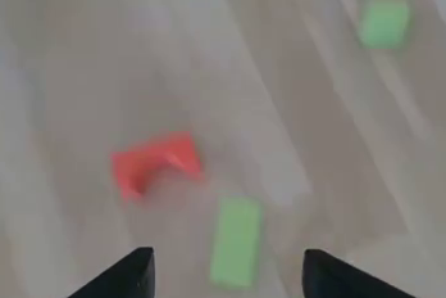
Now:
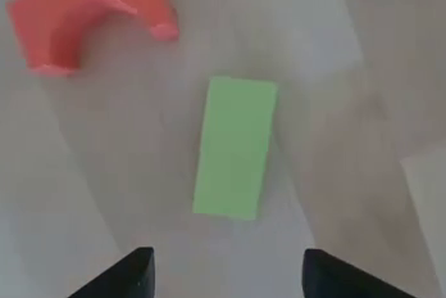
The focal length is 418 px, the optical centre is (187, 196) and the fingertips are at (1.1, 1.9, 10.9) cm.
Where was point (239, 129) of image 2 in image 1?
[238, 228]
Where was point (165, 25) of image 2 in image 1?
[198, 172]
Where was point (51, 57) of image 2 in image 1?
[130, 186]
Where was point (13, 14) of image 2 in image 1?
[114, 161]
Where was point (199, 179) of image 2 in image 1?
[214, 259]
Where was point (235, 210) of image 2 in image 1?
[236, 278]
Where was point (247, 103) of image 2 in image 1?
[243, 213]
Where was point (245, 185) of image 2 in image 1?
[242, 262]
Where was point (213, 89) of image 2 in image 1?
[223, 206]
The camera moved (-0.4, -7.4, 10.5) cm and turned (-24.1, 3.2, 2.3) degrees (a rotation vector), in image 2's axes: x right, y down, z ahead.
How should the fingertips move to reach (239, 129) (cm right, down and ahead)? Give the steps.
In image 1: (238, 228)
Lens distortion: small
Corrected for the turn = (238, 228) rotated by (24.1, -3.2, -2.3) degrees = (214, 45)
Parallax in y = 45 − 129 = -84 px
Pixels from centre = 45 − 196 = -151 px
Depth = (focal length × move down − pixels from centre × move ahead) ÷ parallax = (418 × (-7.4) − (-151) × 10.5) ÷ (-84) = (-3093.2 − (-1585.5)) ÷ (-84) = -1507.7 ÷ (-84) = 17.9 cm
Right of the camera = (x − centre x) × depth ÷ focal length = (239 − 187) × 17.9 ÷ 418 = 2.2 cm
Down from the camera = (y − centre y) × depth ÷ focal length = (129 − 196) × 17.9 ÷ 418 = -2.9 cm
From the fingertips = (right, down, depth) − fingertips = (2.2, -2.9, 17.9) − (1.1, 1.9, 10.9) = (1.1, -4.8, 7.0) cm
Would the fingertips close on that exact spot? no
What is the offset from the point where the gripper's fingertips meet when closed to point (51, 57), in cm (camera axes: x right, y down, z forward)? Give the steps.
In image 1: (130, 186)
Lens distortion: small
Corrected for the turn = (130, 186) rotated by (24.1, -3.2, -2.3) degrees = (94, -1)
Parallax in y = -1 − 57 = -58 px
Pixels from centre = -1 − 196 = -197 px
Depth = (focal length × move down − pixels from centre × move ahead) ÷ parallax = (418 × (-7.4) − (-197) × 10.5) ÷ (-58) = (-3093.2 − (-2068.5)) ÷ (-58) = -1024.7 ÷ (-58) = 17.7 cm
Right of the camera = (x − centre x) × depth ÷ focal length = (51 − 187) × 17.7 ÷ 418 = -5.8 cm
Down from the camera = (y − centre y) × depth ÷ focal length = (57 − 196) × 17.7 ÷ 418 = -5.9 cm
From the fingertips = (right, down, depth) − fingertips = (-5.8, -5.9, 17.7) − (1.1, 1.9, 10.9) = (-6.9, -7.8, 6.8) cm
Would the fingertips close on that exact spot? no
